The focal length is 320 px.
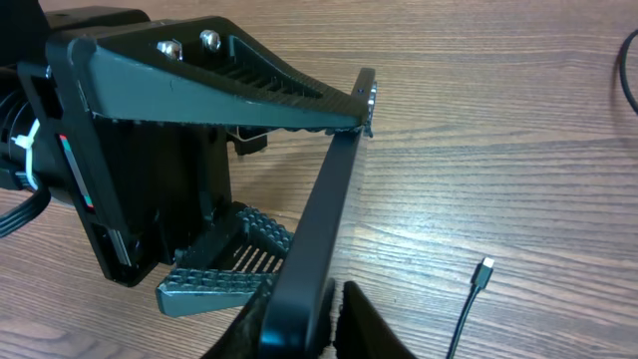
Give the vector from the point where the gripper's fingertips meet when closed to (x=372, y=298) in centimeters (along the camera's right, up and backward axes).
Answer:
(5.3, -7.8, -20.7)

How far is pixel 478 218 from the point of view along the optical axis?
308mm

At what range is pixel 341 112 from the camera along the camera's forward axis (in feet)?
0.32

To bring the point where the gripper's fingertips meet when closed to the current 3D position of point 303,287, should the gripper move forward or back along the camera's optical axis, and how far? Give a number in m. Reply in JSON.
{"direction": "back", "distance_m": 0.039}

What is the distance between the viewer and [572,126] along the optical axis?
0.32m

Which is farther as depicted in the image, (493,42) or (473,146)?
(493,42)

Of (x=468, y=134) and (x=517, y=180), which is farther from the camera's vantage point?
(x=468, y=134)

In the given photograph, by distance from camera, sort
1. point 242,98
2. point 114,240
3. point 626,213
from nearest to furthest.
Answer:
point 242,98 → point 114,240 → point 626,213

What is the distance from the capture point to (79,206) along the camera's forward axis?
0.12 meters

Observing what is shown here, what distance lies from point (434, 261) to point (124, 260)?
25.8cm

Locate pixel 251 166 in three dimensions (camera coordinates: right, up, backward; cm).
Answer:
(-7.4, 1.4, -37.3)

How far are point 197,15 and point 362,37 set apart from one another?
252 millimetres

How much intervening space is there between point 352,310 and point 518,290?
0.28 m

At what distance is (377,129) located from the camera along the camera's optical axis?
360 mm

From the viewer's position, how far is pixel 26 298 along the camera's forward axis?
1.208ft

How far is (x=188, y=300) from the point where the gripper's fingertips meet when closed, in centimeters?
7.1

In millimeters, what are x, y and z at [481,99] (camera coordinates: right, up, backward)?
(180, 86, -349)

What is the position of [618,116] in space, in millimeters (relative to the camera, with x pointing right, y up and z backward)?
(299, 61, -317)

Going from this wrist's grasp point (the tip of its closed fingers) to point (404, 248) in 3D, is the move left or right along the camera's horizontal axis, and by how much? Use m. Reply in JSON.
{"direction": "right", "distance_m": 0.085}

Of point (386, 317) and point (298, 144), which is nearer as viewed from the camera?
point (386, 317)

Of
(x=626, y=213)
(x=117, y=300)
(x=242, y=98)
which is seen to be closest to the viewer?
(x=242, y=98)

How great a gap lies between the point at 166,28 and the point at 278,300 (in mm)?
93

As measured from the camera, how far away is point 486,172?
322 millimetres

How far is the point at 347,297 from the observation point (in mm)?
81

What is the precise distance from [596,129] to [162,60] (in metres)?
0.39

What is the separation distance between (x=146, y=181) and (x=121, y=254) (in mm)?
39

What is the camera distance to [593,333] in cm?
26.3
